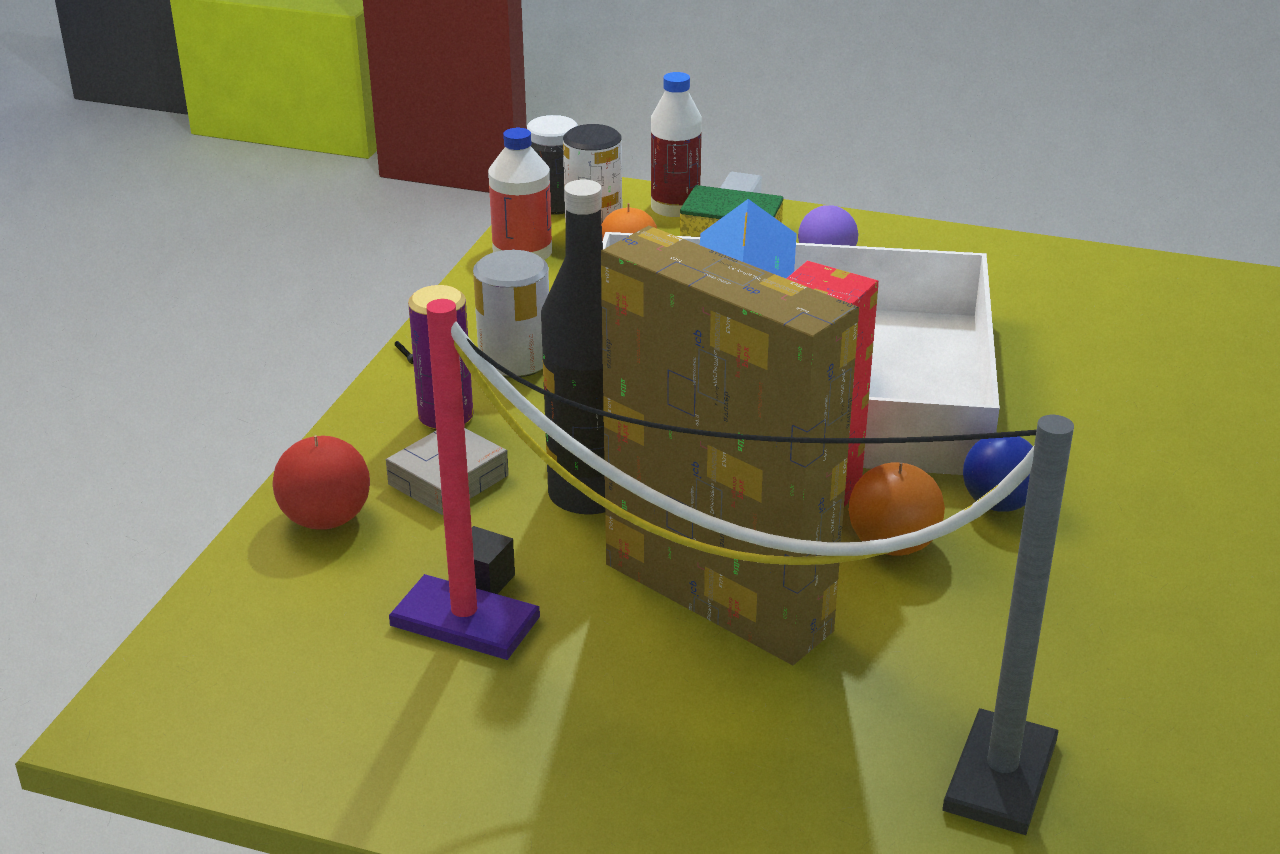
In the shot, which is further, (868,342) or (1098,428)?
(1098,428)

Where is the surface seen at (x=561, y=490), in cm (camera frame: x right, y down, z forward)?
(-7.0, 5.6, 151.5)

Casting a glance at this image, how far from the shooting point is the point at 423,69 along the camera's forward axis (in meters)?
3.781

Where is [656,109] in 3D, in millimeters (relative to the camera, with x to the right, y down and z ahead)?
(19, -366, 1965)

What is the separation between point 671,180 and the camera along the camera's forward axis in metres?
1.987

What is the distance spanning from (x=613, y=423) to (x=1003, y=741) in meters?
0.392

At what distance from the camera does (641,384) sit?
4.350 ft

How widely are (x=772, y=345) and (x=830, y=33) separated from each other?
3.712 meters

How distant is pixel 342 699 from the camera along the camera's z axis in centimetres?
131.8

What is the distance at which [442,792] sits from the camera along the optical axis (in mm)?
1235

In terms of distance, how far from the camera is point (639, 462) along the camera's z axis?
136.8 centimetres

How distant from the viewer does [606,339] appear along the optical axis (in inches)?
52.40

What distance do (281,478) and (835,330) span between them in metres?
0.529

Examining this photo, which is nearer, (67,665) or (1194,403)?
(1194,403)

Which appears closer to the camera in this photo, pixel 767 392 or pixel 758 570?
pixel 767 392

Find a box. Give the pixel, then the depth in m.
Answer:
(423, 469), 1.526 m

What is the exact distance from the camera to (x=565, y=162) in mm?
1919

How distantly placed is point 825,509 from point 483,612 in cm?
29.5
